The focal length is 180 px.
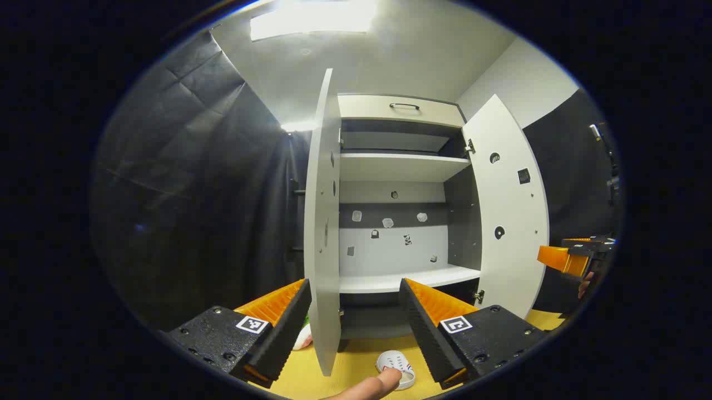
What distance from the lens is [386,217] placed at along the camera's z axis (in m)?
0.715

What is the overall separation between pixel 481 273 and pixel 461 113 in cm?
72.2

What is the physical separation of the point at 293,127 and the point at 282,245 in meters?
0.925

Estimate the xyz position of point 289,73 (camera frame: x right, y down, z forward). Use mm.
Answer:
(-327, -719, 612)

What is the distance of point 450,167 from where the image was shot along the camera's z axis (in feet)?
1.931

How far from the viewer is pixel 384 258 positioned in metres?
0.685

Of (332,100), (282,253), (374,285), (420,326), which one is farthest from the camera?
(282,253)

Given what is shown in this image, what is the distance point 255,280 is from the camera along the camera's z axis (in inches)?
27.83

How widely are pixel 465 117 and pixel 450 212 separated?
1.574 feet

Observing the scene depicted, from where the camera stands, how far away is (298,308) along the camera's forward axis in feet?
0.335

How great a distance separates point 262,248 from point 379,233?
611mm

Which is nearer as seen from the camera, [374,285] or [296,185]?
[374,285]

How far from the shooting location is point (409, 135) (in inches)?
26.00

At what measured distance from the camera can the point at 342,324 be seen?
441mm

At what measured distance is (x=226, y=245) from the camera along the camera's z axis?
548 mm

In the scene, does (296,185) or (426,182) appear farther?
(296,185)

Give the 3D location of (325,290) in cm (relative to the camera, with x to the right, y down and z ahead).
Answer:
(-4.7, 15.6, 23.9)

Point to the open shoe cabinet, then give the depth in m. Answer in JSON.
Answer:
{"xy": [397, 222], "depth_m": 0.711}
